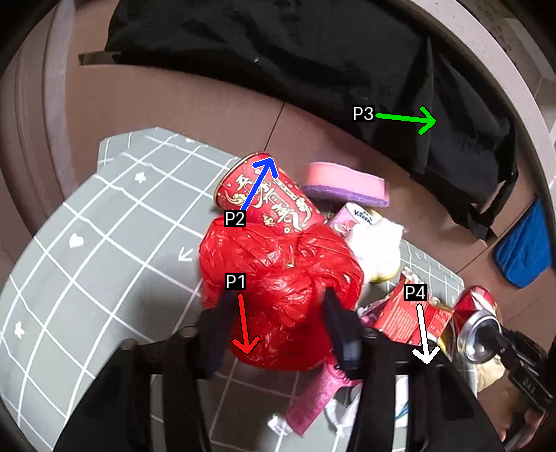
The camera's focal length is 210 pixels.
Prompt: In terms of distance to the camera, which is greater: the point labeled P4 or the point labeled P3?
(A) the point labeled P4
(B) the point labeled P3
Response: (B) the point labeled P3

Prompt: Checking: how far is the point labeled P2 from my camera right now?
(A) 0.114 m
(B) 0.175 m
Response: (B) 0.175 m

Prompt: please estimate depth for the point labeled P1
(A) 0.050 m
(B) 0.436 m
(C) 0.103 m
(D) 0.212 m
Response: (C) 0.103 m

